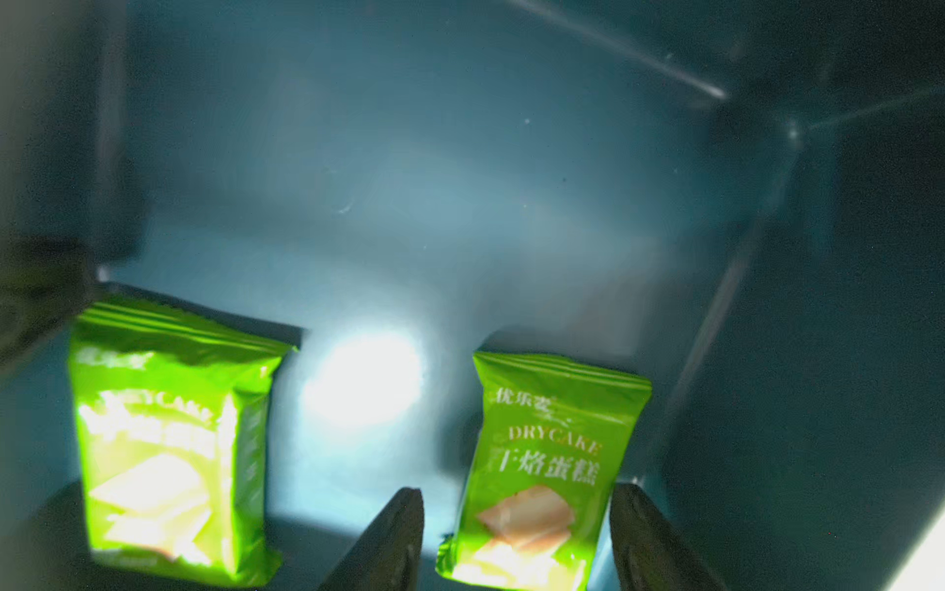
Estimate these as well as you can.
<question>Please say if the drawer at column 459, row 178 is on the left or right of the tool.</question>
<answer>left</answer>
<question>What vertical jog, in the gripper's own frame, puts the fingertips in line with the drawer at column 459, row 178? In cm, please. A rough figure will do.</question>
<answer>up 7 cm</answer>
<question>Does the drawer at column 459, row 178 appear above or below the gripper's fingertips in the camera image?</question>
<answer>above</answer>
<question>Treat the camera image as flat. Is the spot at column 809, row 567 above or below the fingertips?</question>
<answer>below</answer>
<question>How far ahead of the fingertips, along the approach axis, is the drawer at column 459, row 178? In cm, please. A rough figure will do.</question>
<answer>about 4 cm</answer>
